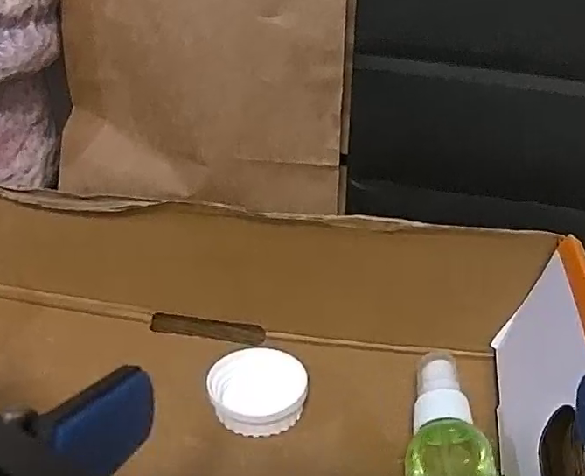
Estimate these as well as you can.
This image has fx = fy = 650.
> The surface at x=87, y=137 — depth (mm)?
421 millimeters
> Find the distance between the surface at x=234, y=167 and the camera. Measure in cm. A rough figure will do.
37 centimeters
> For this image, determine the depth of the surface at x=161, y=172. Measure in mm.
394 millimeters
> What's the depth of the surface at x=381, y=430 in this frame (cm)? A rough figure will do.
25 centimeters
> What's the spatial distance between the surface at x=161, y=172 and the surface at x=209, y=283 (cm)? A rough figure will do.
12 centimeters
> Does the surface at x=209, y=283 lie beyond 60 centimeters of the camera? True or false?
false
